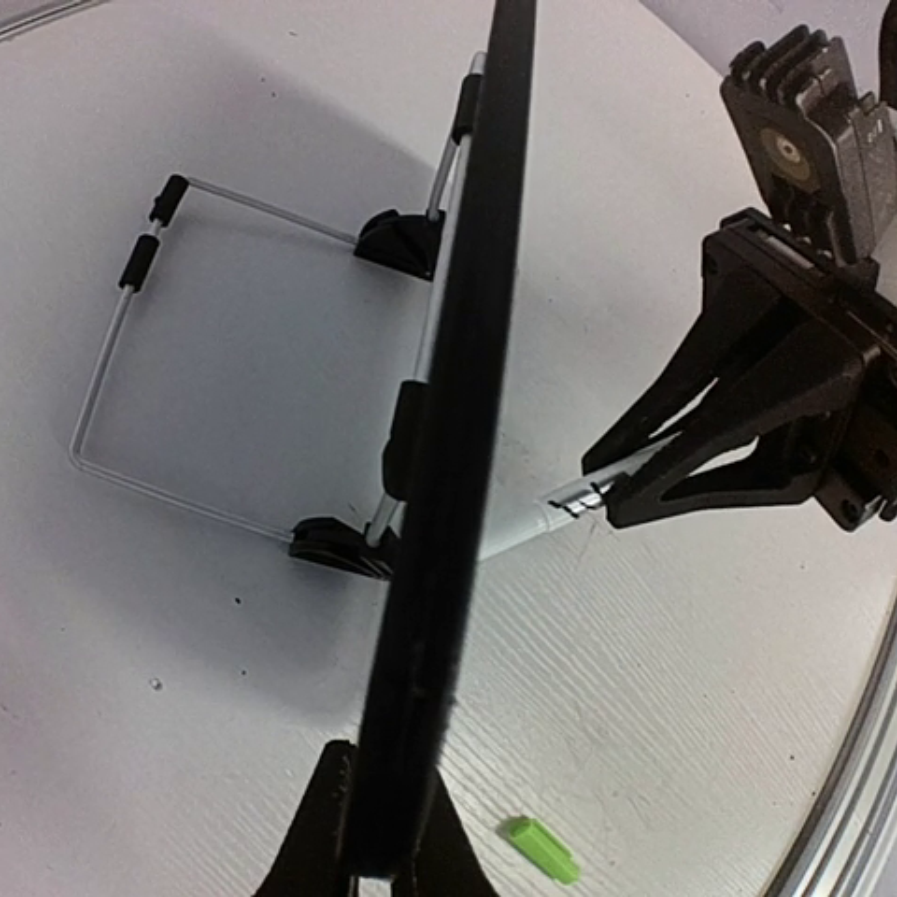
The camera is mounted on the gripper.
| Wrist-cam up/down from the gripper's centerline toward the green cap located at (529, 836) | Down |
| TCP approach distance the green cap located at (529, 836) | 7.7 centimetres |
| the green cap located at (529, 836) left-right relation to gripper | Right |
